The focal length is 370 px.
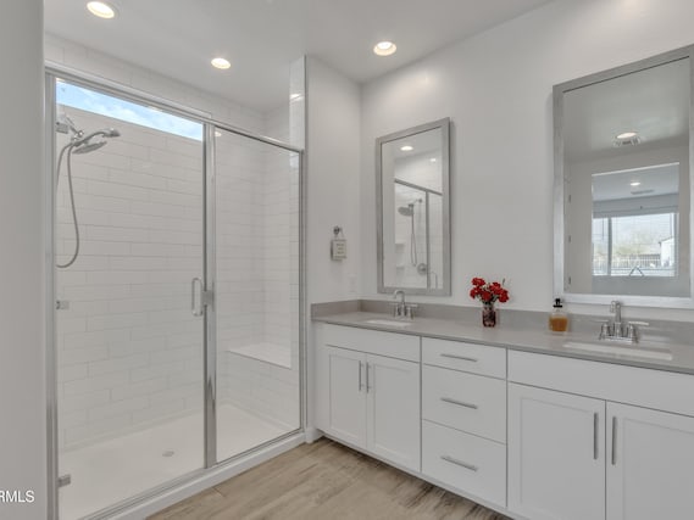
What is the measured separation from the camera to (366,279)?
9.94 ft

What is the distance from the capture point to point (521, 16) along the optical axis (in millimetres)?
2294

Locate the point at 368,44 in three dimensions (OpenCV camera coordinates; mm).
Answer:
(149, -1489, 2559)

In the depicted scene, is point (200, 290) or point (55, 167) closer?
point (55, 167)

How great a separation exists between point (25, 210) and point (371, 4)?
6.73 ft

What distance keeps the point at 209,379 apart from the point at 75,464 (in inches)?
32.5

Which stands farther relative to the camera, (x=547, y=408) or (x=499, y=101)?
(x=499, y=101)

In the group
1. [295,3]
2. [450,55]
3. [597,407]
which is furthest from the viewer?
[450,55]

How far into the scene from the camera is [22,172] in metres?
1.04

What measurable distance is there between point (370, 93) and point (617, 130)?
1.77 metres

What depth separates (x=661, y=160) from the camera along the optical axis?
1.87 metres

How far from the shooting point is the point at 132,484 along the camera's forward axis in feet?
6.60

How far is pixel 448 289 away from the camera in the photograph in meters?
2.57

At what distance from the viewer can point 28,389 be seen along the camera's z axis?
1.05 metres

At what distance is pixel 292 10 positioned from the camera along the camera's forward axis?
7.20 ft

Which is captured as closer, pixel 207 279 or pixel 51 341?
pixel 51 341

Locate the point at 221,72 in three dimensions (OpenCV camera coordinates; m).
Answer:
(-0.99, -1.48, 2.90)

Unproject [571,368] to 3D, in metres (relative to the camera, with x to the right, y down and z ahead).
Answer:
(0.96, 0.47, 1.61)

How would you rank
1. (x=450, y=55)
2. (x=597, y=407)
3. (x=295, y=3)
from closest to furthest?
(x=597, y=407) → (x=295, y=3) → (x=450, y=55)

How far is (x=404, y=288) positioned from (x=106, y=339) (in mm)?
2064

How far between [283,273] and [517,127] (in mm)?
1856

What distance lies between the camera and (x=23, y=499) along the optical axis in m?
1.03

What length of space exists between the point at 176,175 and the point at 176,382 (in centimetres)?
141
